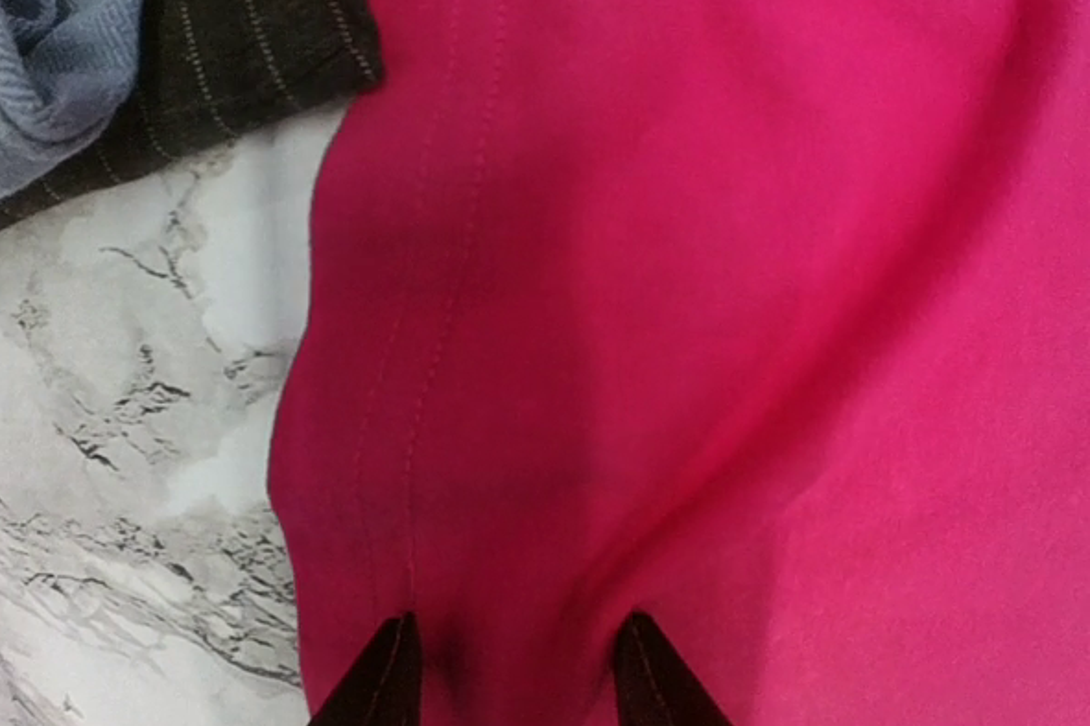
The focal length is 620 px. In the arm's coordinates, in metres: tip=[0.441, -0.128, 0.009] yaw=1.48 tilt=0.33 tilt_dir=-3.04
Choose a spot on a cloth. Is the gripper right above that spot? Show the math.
Cloth: at (698, 332)
Spot straight below the gripper: (518, 635)
Error right in the image ≈ 0.026 m
Error up in the image ≈ 0.052 m
Image right, in the arm's axes = (cos(yaw), sin(yaw)) = (cos(1.48), sin(1.48)) = (0.091, 0.996)
Image up, in the arm's axes = (-sin(yaw), cos(yaw)) = (-0.996, 0.091)
Move = error right * image right + error up * image up = 0.026 * (0.091, 0.996) + 0.052 * (-0.996, 0.091) = (-0.049, 0.031) m
Goal = tip + move = (0.441, -0.128) + (-0.049, 0.031) = (0.392, -0.097) m
Length of the move = sqrt((-0.049)^2 + 0.031^2) = 0.058 m
Lined up (within 0.02 m)? 0.058 >= 0.02, so no
